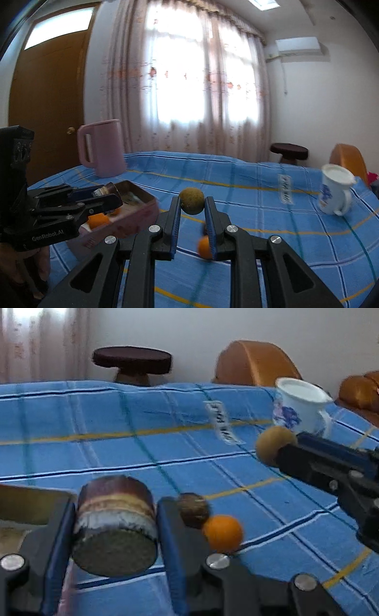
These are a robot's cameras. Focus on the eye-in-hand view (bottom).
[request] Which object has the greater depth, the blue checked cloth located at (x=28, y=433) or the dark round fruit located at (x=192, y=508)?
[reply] blue checked cloth
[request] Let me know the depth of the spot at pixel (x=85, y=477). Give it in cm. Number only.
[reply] 32.0
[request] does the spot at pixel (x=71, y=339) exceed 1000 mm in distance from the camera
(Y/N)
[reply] Y.
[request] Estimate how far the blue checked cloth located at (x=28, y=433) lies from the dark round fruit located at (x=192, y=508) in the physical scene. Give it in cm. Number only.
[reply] 25.2
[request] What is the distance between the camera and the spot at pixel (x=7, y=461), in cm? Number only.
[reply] 31.3
